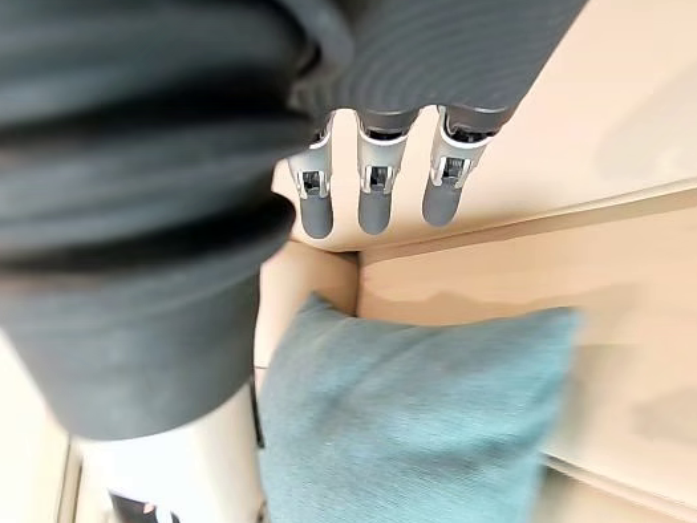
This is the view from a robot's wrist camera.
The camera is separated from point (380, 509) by 287 mm.
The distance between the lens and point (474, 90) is 79 mm.
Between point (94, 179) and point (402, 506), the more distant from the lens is point (402, 506).
